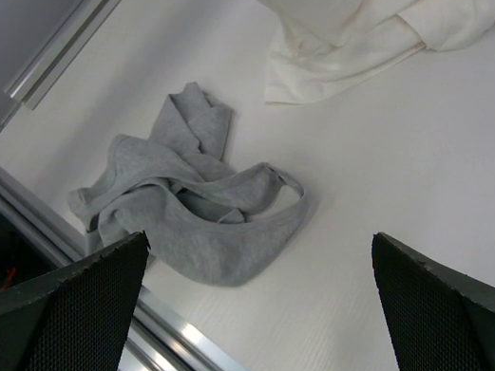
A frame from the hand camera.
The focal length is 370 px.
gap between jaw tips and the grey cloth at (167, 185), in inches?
10.0 in
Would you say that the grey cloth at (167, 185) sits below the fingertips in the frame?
no
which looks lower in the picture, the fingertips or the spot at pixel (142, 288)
the spot at pixel (142, 288)
